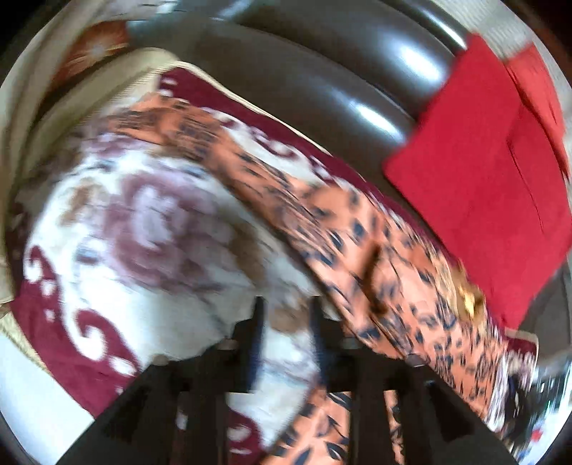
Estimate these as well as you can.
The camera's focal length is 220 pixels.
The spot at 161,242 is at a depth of 180 mm.
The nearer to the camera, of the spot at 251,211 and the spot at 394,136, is the spot at 251,211.
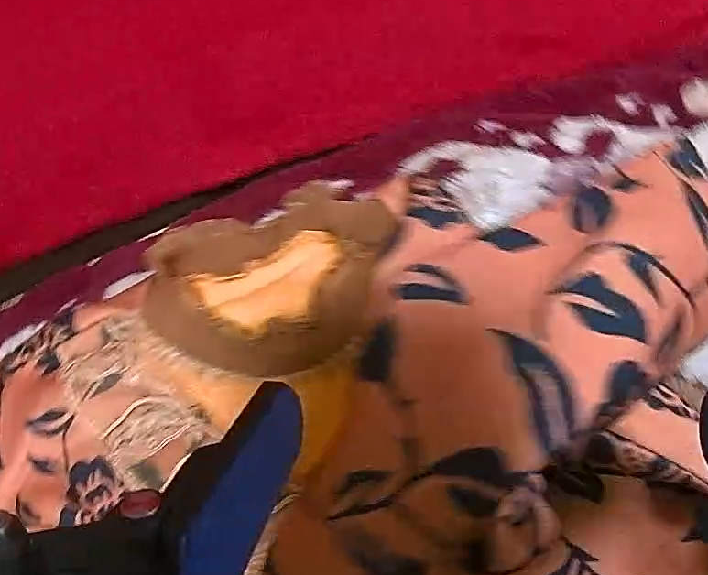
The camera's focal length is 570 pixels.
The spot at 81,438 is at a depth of 255 mm.
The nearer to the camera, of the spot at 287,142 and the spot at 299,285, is the spot at 299,285.
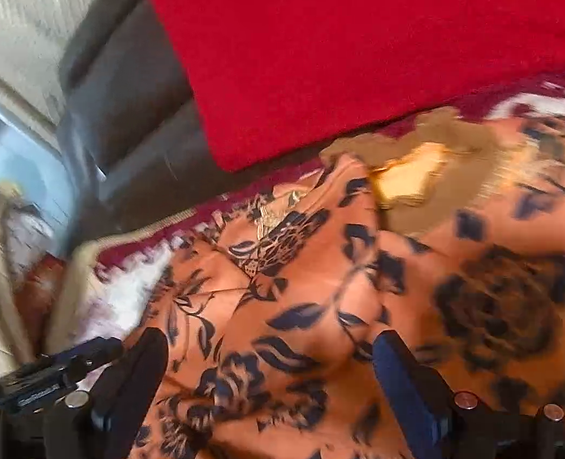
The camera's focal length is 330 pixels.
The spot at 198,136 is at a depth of 470 mm.
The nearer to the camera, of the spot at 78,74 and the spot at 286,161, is the spot at 286,161.
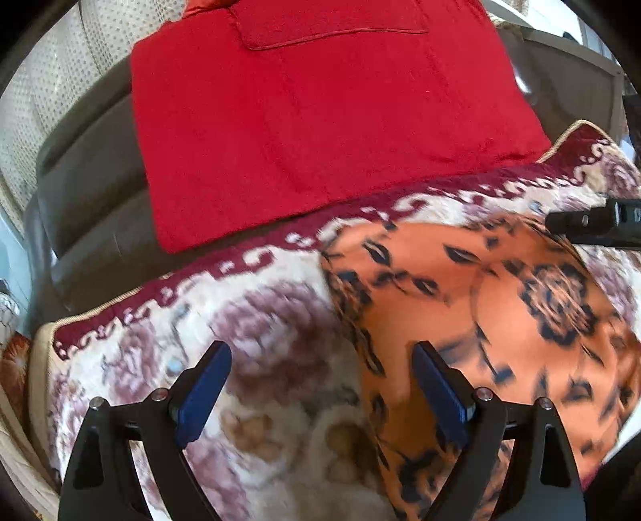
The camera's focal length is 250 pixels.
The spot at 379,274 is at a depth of 173 mm.
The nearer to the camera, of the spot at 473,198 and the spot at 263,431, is the spot at 263,431.
